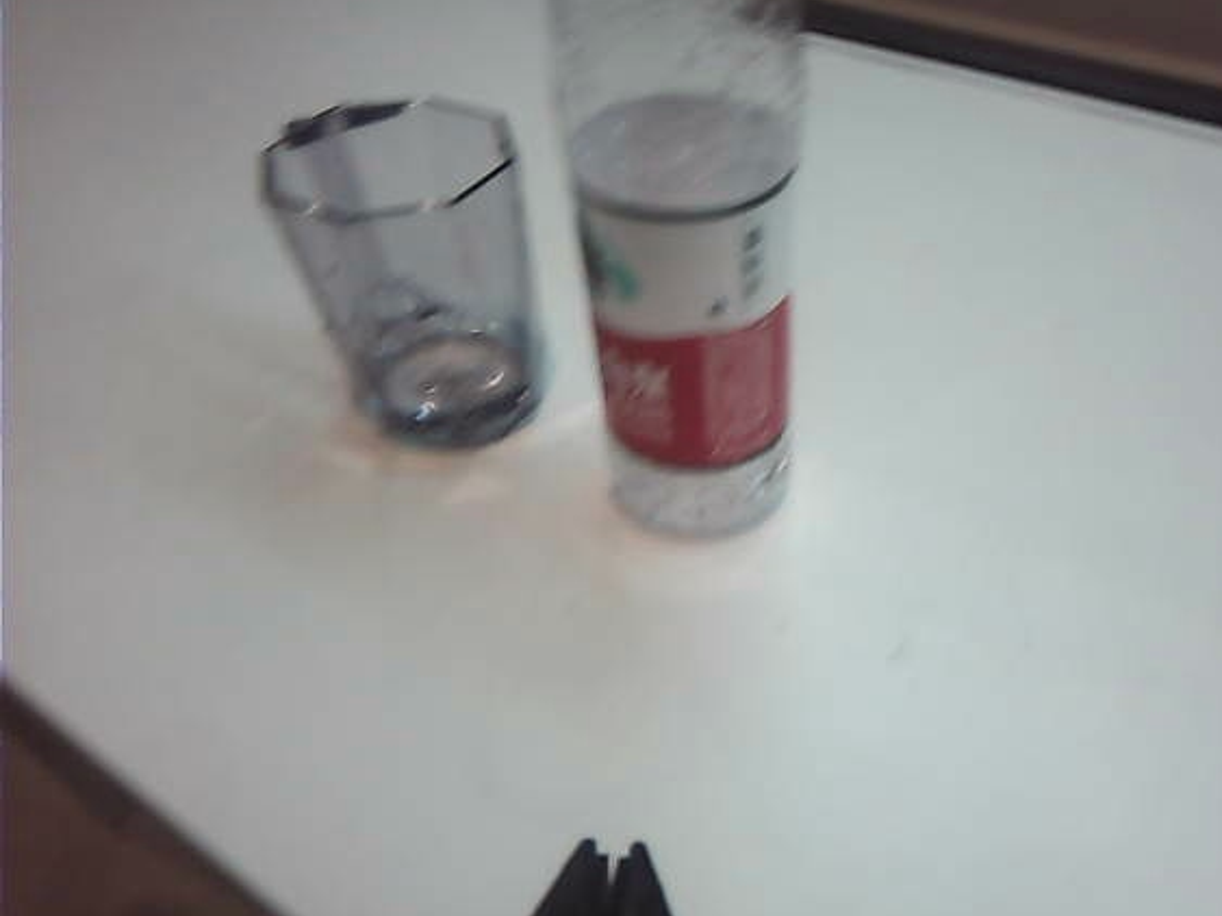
Suppose the camera faces due south. Is the bottle seen at (689, 309) on the west or east side of the mug? west
Which would a vertical shutter slit moving right-to-left across the frame expose first, the mug or the bottle seen at (689, 309)? the bottle
